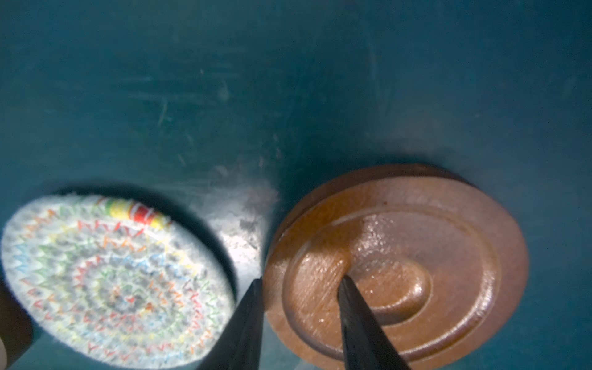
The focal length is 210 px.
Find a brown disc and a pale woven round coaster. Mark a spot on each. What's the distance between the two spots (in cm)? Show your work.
Brown disc: pixel (399, 226), depth ~ 7.8 cm
Pale woven round coaster: pixel (120, 283), depth ~ 9.8 cm
Gap in the image plane ~ 12.6 cm
Depth gap = 9.8 - 7.8 = 2.0 cm
Total distance = sqrt(gap in the image plane**2 + depth gap**2) = sqrt(12.6**2 + 2.0**2) = 12.8 cm
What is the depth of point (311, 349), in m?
0.102
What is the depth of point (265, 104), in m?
0.073
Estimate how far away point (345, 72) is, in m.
0.069
